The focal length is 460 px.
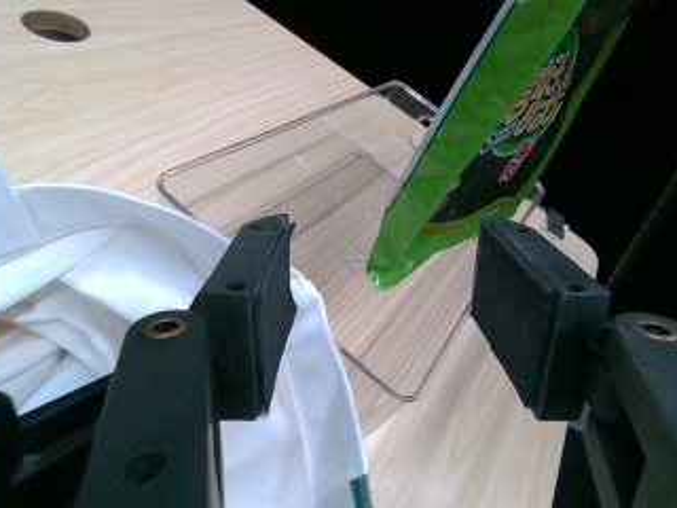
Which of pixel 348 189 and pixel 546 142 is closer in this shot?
pixel 546 142

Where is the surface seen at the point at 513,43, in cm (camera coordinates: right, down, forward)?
(5.1, -6.1, 13.1)

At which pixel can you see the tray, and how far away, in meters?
[328, 178], 0.397 meters

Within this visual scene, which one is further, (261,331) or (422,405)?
(422,405)

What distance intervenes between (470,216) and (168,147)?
0.823ft

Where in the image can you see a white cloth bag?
[64, 286]

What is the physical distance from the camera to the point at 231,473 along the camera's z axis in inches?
7.05

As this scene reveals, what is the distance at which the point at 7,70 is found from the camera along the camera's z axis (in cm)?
33.7

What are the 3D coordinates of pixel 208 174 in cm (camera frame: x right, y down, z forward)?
(-9.7, -5.9, 34.6)

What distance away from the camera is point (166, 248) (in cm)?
19.2

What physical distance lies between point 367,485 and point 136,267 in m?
0.123

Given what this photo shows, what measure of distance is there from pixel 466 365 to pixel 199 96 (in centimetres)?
31.4

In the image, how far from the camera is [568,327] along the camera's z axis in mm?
77

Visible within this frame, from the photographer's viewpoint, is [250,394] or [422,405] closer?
[250,394]

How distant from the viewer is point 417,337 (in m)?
0.319

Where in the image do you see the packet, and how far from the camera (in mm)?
(498, 128), 158 mm

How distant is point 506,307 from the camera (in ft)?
0.307

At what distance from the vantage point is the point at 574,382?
8.1cm

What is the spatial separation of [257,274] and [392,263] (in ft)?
0.296

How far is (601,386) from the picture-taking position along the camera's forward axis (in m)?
0.073
